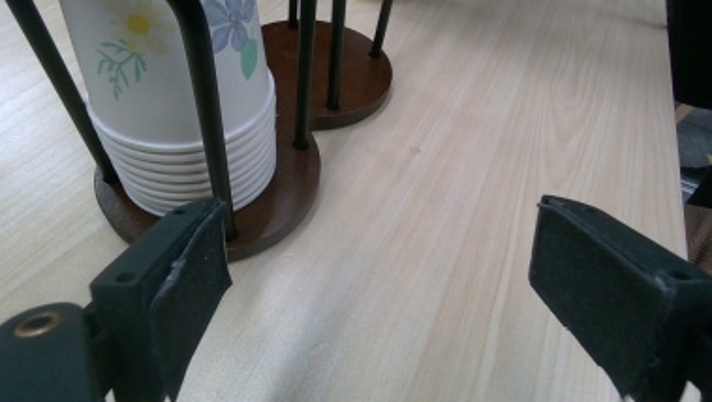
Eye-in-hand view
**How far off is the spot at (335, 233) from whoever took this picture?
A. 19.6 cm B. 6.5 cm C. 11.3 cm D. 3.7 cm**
A

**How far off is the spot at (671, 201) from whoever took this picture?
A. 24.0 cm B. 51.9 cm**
A

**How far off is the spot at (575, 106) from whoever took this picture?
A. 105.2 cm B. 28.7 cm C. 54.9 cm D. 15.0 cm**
B

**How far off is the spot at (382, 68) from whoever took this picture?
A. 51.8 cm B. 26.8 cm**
B

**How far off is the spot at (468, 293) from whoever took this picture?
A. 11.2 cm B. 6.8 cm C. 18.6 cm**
C

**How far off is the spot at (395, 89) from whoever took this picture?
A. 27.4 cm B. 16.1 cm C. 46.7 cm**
A

